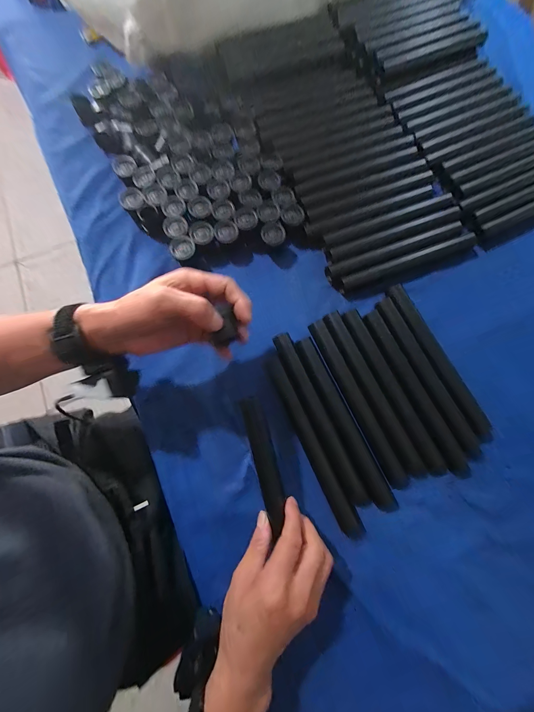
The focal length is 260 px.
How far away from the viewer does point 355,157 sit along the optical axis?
0.45 m

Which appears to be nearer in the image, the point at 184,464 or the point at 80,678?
the point at 80,678

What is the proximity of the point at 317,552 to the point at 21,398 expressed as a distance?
1.626 ft

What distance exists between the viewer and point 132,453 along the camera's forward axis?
39.0 centimetres

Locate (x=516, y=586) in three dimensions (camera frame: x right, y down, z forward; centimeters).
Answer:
(28.8, 26.7, 30.2)

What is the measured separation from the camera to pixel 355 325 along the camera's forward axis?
371 mm

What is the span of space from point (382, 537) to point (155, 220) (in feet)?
1.76

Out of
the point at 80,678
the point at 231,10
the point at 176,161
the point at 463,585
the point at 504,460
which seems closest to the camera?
the point at 80,678

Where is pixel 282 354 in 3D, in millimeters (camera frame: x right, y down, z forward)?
(22, -1, 363)

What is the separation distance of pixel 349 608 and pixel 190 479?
0.768 feet

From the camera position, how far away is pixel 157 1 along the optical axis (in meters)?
0.42

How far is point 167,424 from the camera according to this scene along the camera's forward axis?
0.34 m

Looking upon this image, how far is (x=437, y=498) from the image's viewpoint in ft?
1.07

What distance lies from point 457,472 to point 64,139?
2.630 ft

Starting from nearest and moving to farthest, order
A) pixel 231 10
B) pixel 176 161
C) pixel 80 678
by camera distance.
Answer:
1. pixel 80 678
2. pixel 176 161
3. pixel 231 10

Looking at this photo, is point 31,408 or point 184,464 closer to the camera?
point 184,464

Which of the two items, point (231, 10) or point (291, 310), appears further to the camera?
point (231, 10)

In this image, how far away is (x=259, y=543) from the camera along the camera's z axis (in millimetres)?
275

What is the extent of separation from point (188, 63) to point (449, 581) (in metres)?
0.92

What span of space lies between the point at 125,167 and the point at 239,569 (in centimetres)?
57.4

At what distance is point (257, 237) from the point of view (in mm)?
388

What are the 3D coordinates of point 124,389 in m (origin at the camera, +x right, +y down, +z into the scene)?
(-0.151, 0.036, 0.276)

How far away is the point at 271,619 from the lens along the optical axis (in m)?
0.23
